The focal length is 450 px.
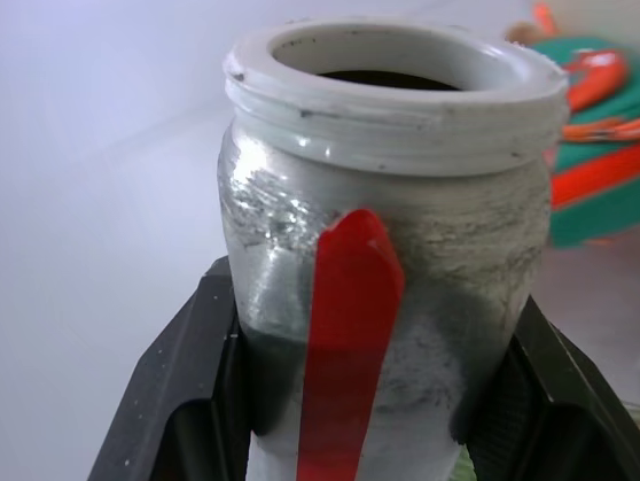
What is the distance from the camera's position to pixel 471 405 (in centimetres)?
7.0

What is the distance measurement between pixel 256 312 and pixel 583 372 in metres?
0.046

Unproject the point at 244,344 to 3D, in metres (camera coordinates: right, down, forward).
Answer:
(-0.011, 0.015, 0.067)

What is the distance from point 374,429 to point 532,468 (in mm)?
23

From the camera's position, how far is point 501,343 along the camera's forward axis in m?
0.063

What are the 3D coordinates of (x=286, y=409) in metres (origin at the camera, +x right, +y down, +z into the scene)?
(-0.005, 0.024, 0.066)

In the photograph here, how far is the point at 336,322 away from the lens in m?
0.057

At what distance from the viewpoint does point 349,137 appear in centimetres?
5.2

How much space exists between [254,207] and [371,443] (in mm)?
40

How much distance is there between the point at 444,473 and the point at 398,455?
19 millimetres

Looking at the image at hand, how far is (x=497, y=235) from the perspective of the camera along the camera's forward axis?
0.056 m

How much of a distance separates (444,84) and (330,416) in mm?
52

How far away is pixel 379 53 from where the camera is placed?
0.219 ft

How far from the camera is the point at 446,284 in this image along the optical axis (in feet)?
0.183

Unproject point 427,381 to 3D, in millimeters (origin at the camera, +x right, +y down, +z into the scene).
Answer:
(14, 19, 62)

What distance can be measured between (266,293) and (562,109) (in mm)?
45

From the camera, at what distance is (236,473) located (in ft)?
0.218

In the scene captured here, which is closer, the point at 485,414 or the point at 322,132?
the point at 322,132

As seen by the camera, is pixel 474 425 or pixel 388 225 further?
pixel 474 425

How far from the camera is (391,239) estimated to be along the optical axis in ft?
0.178

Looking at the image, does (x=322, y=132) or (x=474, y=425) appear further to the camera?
(x=474, y=425)
